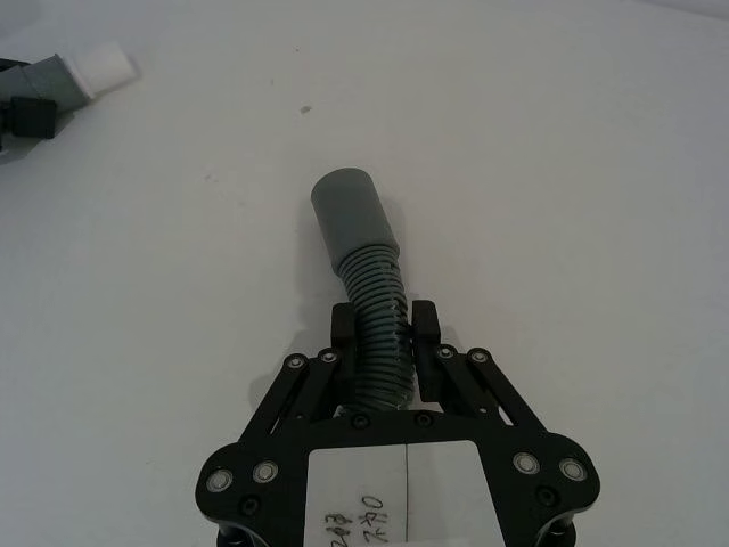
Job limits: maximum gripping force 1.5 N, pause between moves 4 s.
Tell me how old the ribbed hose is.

The photo can't show the hose's age, so I can't tell.

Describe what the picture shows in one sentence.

A black two-fingered gripper holds a ribbed grey hose with a smooth grey end over a plain white surface, and another grey piece with a white tip is partly visible at the upper left.

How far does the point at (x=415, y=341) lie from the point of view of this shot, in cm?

16.0

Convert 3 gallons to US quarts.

3 US gallons is 12 US quarts.

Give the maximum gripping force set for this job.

1.5 N

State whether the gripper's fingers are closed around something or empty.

Closed around a ribbed hose

